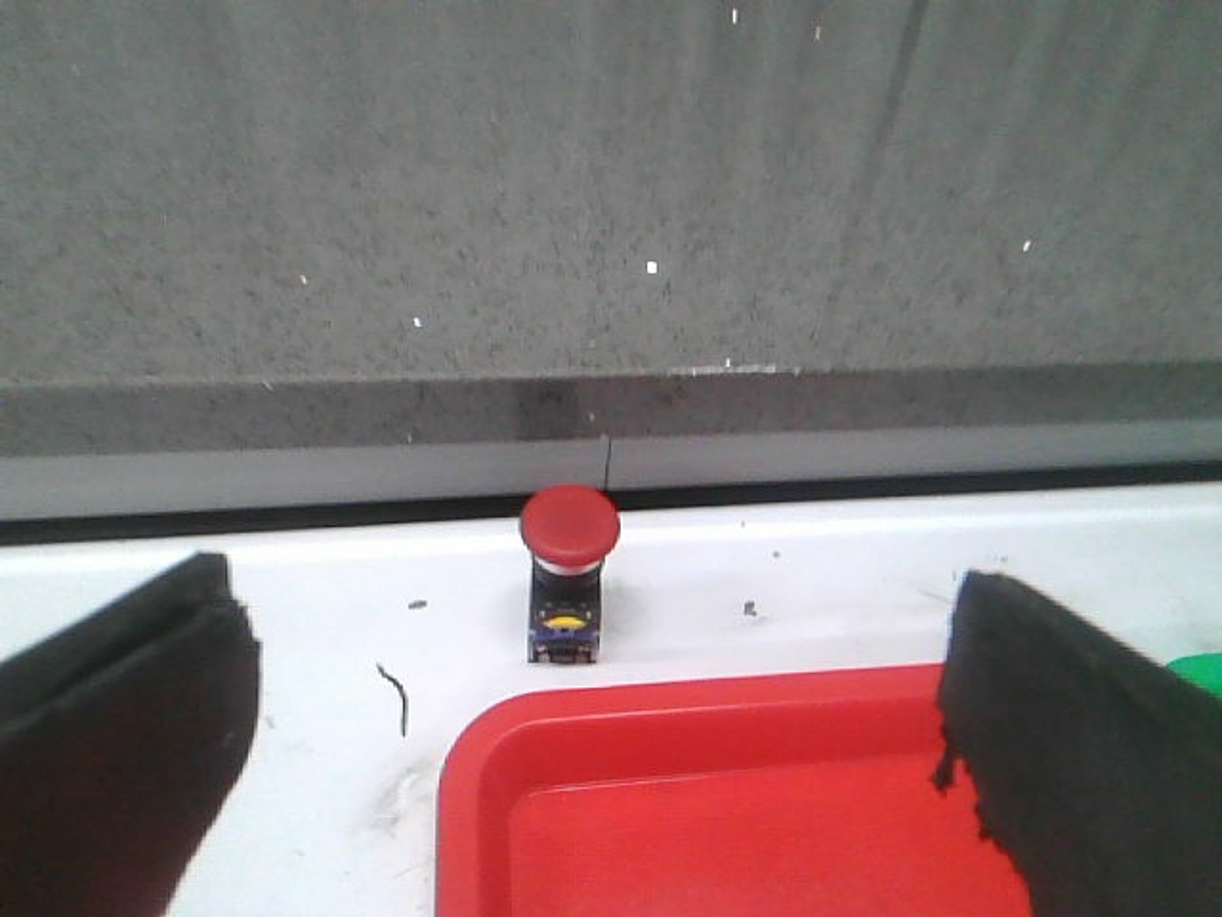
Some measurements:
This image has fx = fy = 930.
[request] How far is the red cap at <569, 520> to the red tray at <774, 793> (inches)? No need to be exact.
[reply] 5 in.
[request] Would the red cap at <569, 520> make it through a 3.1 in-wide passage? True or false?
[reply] True.
